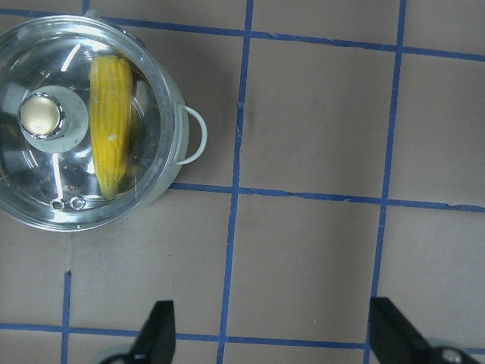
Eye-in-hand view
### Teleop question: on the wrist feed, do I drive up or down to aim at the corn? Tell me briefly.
Needs to go up.

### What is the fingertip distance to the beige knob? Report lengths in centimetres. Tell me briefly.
30.4 cm.

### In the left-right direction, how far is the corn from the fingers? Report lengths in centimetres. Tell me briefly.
For the corn: 17.9 cm left.

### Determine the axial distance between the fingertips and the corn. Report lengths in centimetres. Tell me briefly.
Roughly 29.0 cm.

